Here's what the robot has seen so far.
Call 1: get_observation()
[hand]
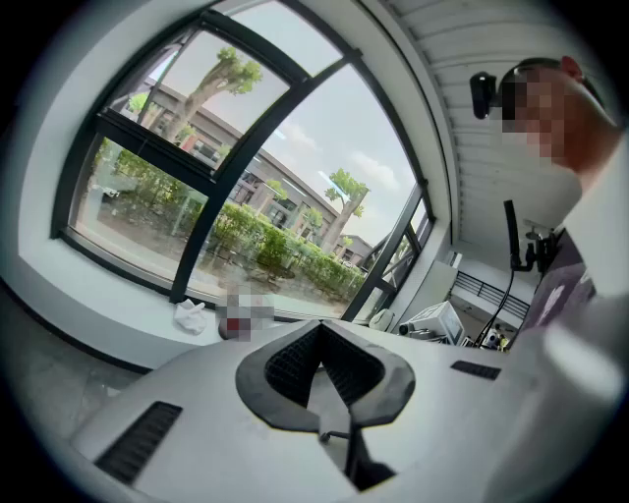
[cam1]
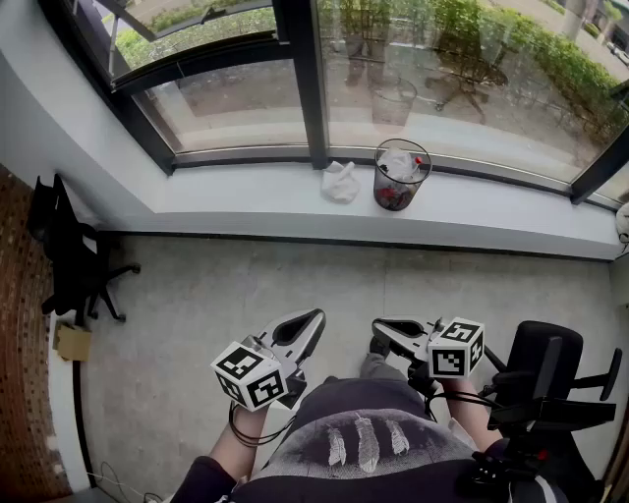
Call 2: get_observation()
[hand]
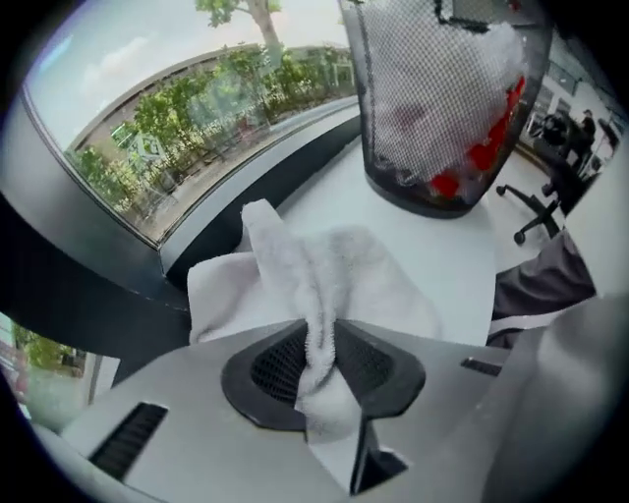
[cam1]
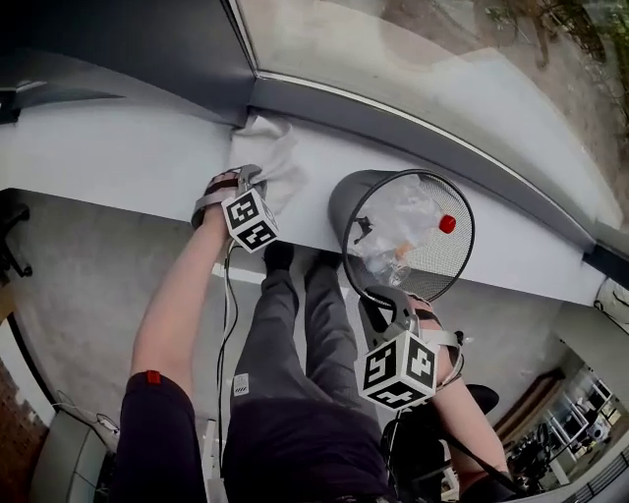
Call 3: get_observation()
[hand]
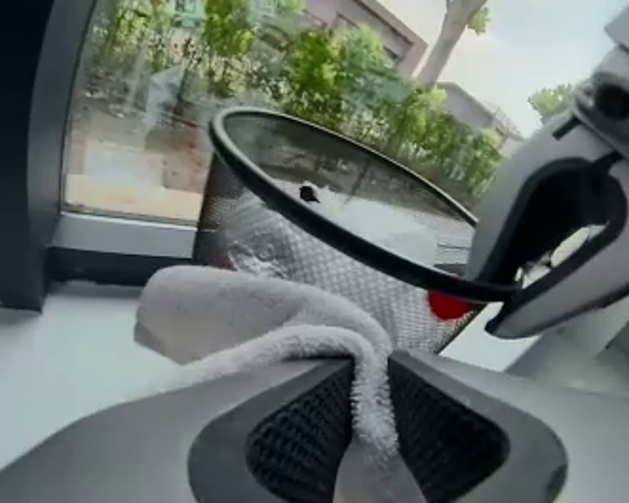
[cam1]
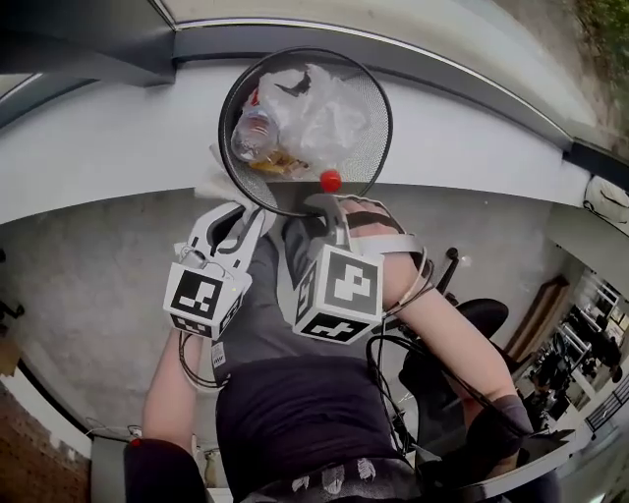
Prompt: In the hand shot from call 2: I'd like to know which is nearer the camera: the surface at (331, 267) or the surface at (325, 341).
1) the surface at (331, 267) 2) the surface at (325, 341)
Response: 2

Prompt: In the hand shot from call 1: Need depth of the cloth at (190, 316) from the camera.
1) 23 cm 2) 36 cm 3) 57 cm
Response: 3

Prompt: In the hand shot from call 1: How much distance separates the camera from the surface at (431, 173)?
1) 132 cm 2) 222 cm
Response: 1

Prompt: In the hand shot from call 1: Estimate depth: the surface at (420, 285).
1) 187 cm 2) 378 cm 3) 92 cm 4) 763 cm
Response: 1

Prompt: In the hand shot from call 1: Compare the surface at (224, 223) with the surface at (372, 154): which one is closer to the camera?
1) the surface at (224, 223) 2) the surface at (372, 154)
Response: 1

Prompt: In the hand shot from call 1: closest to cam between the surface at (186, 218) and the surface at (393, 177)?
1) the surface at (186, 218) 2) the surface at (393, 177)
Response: 1

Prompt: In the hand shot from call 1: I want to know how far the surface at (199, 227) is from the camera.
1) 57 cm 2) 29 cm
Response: 1

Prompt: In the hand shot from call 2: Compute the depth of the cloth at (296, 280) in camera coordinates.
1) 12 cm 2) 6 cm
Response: 1

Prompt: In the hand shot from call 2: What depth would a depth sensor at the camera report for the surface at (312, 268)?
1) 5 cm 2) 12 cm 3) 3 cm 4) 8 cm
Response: 2

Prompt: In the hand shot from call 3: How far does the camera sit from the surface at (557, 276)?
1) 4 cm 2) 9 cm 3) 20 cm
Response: 2

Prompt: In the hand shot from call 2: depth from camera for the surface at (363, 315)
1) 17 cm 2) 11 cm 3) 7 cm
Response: 2

